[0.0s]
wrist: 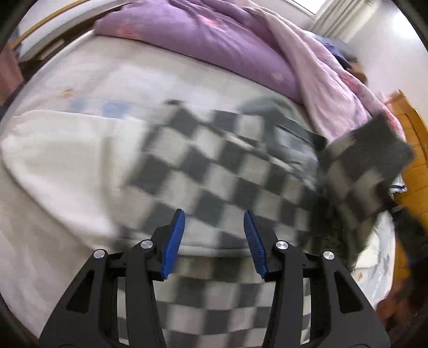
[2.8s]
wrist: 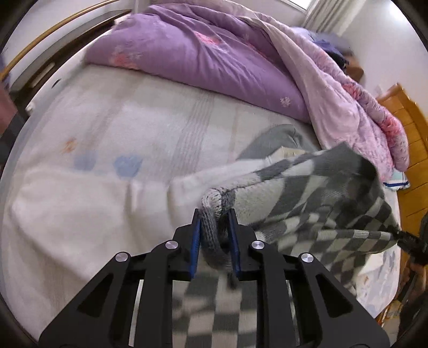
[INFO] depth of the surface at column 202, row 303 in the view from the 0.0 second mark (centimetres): 18.6
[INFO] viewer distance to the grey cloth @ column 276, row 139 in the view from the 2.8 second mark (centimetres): 38.6
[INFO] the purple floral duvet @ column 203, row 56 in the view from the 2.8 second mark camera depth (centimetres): 35.9
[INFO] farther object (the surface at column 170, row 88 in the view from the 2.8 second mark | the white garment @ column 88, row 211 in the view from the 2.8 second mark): surface at column 170, row 88 in the view from the 2.8 second mark
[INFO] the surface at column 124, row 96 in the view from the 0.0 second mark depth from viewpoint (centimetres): 27.2
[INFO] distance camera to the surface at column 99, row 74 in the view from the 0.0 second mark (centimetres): 26.9
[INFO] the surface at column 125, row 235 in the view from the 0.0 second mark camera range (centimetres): 19.0
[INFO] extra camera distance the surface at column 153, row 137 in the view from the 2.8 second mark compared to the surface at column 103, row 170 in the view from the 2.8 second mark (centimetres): 5.7
